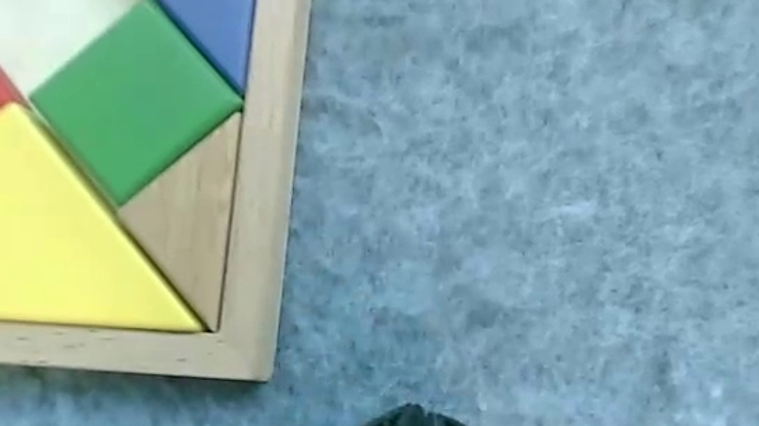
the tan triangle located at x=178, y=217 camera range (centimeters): 14
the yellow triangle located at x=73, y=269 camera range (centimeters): 13
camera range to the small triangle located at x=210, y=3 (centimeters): 14
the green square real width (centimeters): 3
